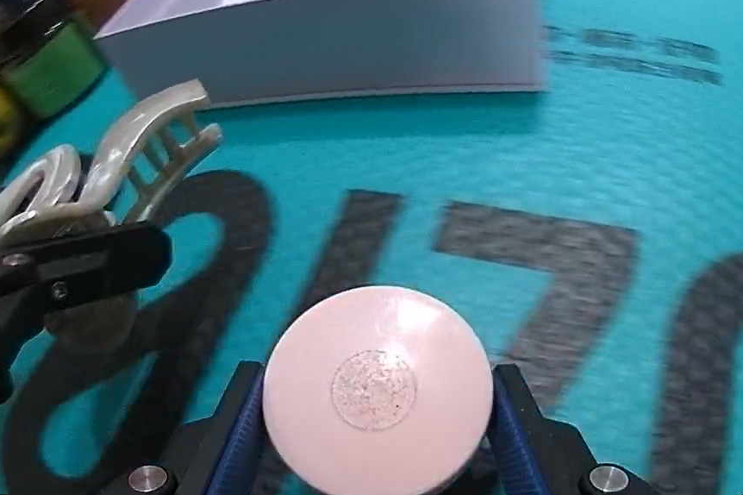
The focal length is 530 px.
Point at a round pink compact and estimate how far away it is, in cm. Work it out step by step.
Location: (377, 383)
Endpoints: (263, 397), (492, 397)
Span in the image = 492 − 263 = 229 px
Actual span ≈ 4.8 cm
Distance = focal length × actual span ÷ span in the image = 530 × 4.8 ÷ 229 = 11.1 cm
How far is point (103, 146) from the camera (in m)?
0.147
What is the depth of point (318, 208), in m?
0.207
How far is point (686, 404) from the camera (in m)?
0.130
